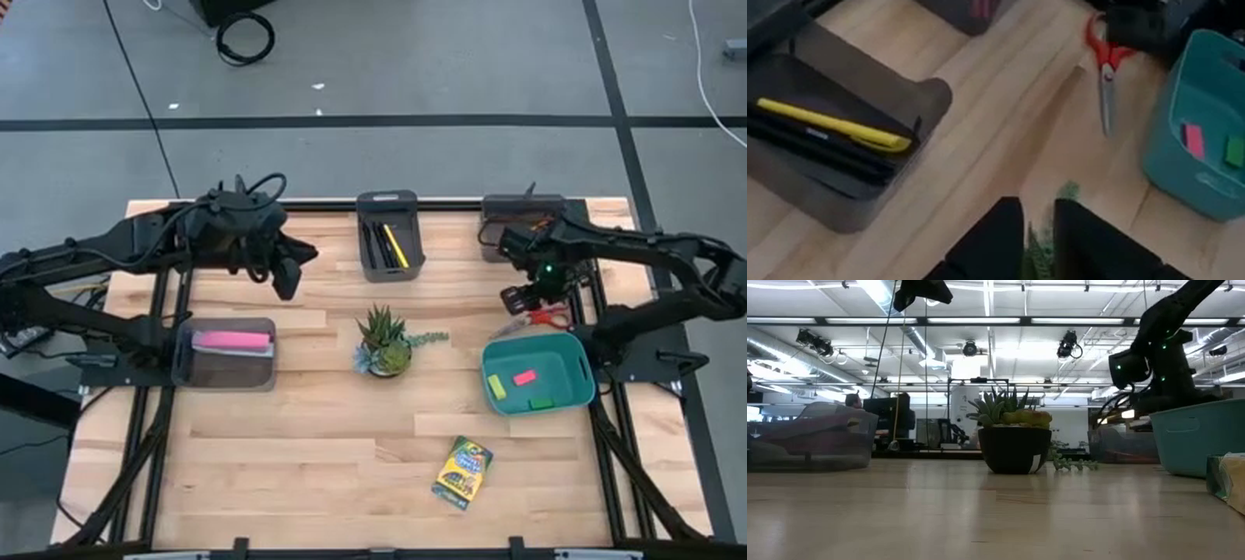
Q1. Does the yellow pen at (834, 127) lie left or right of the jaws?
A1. left

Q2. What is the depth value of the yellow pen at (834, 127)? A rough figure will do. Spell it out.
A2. forty-four centimetres

